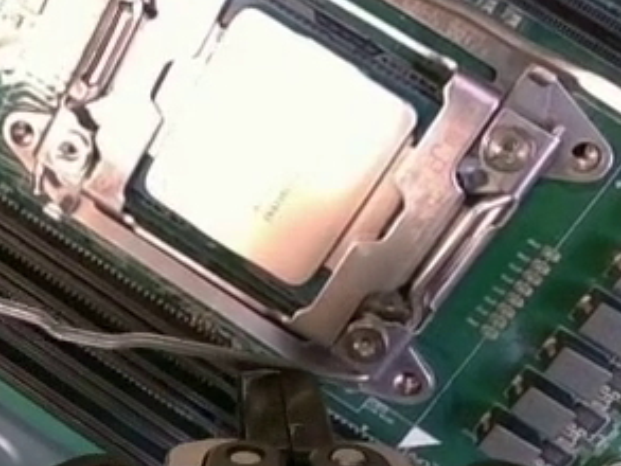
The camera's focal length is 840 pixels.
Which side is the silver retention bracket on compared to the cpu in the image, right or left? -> right
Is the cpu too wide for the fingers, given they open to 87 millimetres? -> no
